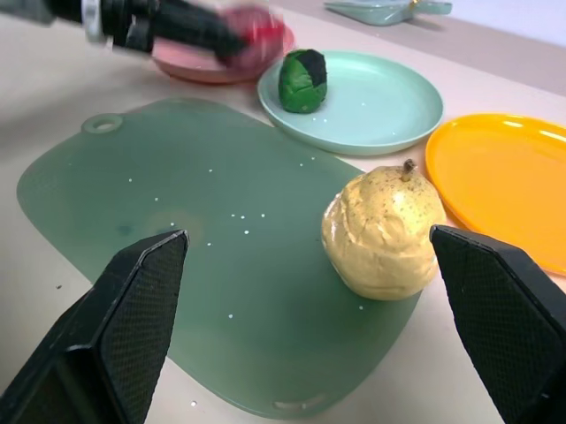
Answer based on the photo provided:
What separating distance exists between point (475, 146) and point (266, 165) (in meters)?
0.20

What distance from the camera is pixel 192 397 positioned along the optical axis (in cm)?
18.0

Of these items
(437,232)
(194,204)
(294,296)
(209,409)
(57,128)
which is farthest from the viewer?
(57,128)

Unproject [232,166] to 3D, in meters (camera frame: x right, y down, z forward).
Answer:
(-0.042, -0.039, 0.304)

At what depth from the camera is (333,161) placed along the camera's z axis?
12.36 inches

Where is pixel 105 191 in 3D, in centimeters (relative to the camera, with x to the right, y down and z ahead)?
(-13.9, -1.6, 27.7)

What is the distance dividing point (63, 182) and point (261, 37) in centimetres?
26.0

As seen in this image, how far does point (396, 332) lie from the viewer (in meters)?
0.21

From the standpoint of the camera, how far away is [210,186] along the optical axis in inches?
11.22

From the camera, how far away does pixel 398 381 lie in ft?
0.61

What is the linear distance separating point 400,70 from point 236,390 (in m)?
0.37

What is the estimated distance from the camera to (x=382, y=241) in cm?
18.0

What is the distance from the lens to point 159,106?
36.5cm

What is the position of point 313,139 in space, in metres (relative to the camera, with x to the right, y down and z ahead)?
(0.030, -0.065, 0.315)

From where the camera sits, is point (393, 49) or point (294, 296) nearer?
point (294, 296)

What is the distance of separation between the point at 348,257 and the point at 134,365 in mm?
145

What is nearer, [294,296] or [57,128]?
[294,296]

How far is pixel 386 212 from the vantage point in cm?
17.7

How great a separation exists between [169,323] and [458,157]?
0.31 m

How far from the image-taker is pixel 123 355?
0.200ft

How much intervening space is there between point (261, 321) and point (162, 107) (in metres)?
0.26

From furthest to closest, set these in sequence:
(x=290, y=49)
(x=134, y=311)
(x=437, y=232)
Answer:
1. (x=290, y=49)
2. (x=437, y=232)
3. (x=134, y=311)
